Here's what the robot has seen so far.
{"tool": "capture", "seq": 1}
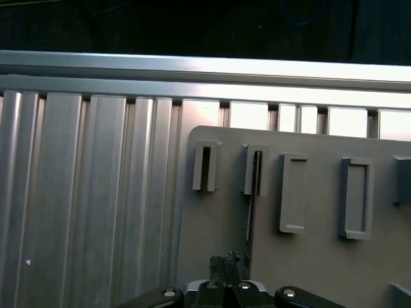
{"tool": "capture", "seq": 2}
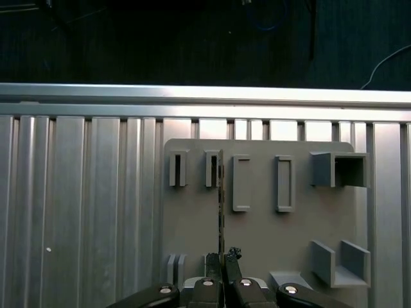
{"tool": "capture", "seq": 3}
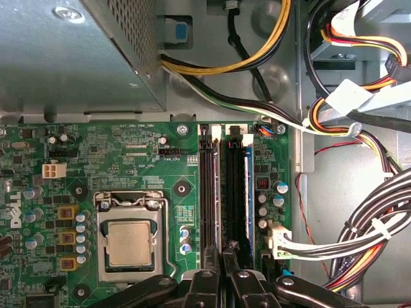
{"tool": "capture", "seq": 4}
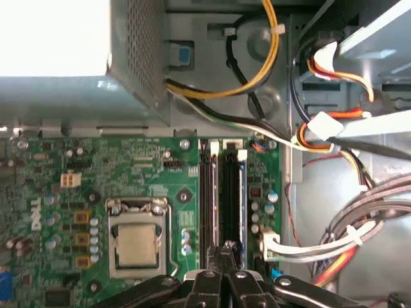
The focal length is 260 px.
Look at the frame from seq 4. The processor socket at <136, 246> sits 8.1 in from the camera.
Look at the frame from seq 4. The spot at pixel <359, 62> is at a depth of 6.7 in.
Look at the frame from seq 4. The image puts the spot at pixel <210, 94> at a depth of 7.1 in.
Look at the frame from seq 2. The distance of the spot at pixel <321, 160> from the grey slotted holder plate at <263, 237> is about 4.0 in.
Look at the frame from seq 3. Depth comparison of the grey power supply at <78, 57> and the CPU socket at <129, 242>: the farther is the CPU socket.
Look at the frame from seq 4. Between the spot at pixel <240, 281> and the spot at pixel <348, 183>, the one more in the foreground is the spot at pixel <240, 281>.
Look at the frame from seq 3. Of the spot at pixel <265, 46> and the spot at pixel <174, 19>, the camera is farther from the spot at pixel <174, 19>.
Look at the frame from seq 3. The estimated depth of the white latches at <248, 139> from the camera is 6.6 in.
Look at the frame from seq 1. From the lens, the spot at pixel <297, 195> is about 7.3 in away.
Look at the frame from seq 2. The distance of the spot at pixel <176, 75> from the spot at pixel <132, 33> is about 10.7 in.
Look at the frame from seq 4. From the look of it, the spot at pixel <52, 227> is 8.2 in from the camera.
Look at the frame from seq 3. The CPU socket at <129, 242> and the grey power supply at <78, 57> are 5.3 in apart.
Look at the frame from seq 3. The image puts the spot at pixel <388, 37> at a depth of 6.1 in.
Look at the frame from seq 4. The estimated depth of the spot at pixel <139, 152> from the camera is 8.3 in.
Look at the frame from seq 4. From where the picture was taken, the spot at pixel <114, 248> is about 8.0 in away.
